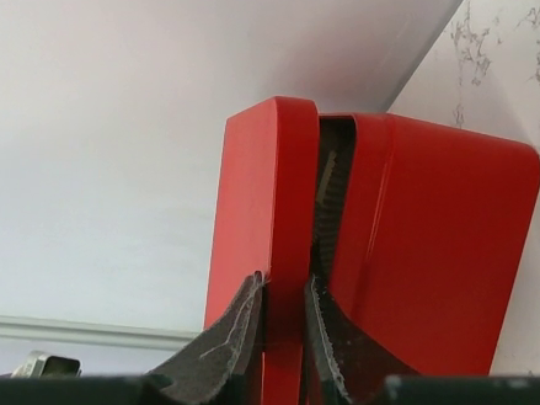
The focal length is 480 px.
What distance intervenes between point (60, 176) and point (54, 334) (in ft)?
1.589

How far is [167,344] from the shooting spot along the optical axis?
842 millimetres

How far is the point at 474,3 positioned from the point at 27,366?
443 mm

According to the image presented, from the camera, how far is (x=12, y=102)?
1.126ft

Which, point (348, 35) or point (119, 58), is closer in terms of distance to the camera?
point (348, 35)

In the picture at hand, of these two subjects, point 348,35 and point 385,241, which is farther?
point 348,35

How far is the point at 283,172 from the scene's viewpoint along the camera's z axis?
0.130 metres

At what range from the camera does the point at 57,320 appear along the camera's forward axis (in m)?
0.800

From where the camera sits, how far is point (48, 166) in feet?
1.356

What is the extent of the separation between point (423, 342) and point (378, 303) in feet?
0.078

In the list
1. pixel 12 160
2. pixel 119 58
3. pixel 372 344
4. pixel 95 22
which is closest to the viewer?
pixel 372 344

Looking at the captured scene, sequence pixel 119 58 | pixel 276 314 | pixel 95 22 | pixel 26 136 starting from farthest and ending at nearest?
pixel 26 136, pixel 119 58, pixel 95 22, pixel 276 314

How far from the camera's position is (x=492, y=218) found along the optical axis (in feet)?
0.500

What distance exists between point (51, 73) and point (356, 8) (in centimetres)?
19.7

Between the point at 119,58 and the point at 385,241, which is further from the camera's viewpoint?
the point at 119,58

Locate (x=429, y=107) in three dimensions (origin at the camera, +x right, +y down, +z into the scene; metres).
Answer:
(0.079, -0.047, 0.235)

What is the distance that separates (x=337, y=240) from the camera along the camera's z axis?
15.4cm

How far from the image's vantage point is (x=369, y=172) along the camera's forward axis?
147 mm

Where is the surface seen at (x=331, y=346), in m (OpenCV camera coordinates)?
(0.012, 0.027, 0.088)

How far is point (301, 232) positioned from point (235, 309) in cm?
3.2

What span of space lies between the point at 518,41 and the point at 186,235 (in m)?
0.400

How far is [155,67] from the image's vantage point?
312 millimetres

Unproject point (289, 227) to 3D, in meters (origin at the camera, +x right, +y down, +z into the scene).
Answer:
(0.006, 0.007, 0.132)
